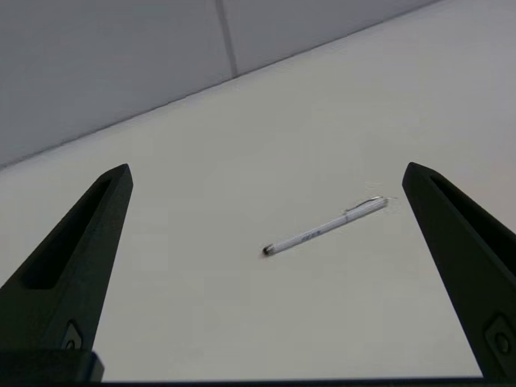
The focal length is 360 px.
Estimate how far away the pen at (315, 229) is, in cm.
38.1
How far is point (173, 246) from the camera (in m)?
0.397
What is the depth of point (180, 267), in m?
0.381
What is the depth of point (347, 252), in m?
0.358
